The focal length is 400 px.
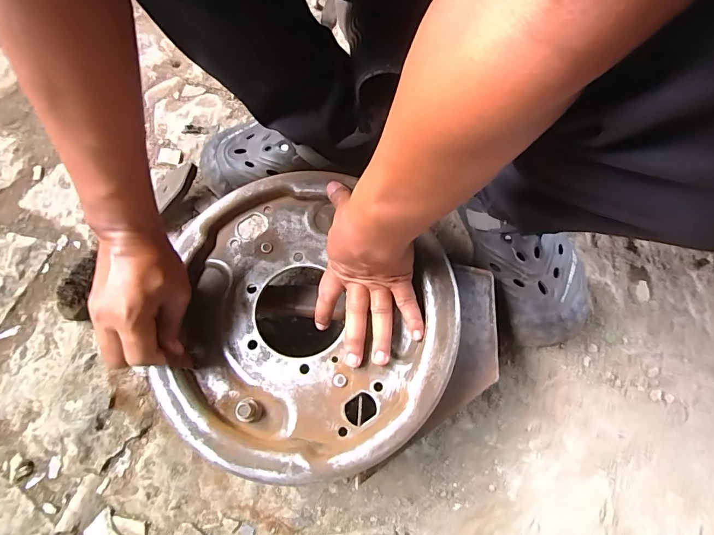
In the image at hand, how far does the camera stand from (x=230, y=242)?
0.429 m

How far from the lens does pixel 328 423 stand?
363mm

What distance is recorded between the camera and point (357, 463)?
0.341m

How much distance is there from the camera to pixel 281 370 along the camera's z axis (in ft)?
1.259

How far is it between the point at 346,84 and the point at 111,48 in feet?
0.711

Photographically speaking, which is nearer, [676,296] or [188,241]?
[188,241]

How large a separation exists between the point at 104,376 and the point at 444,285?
39.6cm

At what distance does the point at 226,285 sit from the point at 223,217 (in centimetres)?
7.6

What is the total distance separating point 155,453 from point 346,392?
0.783 ft

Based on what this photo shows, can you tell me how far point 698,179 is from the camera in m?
0.147

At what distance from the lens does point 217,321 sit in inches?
15.96

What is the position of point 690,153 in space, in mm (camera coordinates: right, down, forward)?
(121, -41, 143)

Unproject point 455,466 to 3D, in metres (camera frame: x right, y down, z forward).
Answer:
(0.108, 0.218, 0.437)

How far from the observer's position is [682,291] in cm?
48.5

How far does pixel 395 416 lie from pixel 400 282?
0.120 meters

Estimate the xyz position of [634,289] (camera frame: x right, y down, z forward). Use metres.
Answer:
(0.345, 0.027, 0.490)

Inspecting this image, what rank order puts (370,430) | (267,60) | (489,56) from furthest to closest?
(267,60) > (370,430) > (489,56)

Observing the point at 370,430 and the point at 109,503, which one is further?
the point at 109,503

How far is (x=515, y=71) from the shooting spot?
0.137 m

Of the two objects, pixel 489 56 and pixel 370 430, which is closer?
pixel 489 56

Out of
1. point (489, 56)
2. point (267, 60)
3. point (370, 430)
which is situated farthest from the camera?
point (267, 60)

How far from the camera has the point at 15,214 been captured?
21.71 inches

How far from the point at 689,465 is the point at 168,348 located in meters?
0.542
